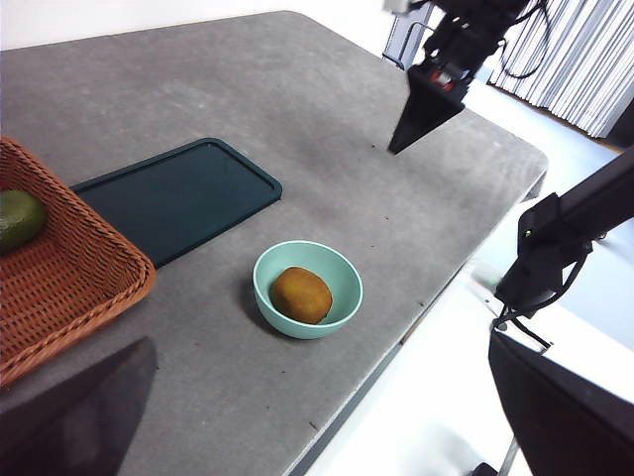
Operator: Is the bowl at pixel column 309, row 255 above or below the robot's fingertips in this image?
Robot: above
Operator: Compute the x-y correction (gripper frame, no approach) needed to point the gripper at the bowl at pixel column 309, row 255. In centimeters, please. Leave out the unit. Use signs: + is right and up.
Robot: (-2, -13)
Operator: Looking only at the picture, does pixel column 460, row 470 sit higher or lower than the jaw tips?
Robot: lower
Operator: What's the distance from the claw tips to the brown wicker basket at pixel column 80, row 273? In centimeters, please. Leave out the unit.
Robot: 43
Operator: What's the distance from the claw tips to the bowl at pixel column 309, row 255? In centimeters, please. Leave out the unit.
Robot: 41
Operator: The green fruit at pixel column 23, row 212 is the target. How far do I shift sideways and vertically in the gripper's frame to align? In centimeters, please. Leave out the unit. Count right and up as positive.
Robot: (-30, -6)
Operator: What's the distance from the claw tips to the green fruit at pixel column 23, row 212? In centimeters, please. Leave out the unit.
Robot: 45
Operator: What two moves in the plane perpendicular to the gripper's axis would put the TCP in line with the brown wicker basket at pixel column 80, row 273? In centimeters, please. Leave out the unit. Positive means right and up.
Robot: (-25, -13)
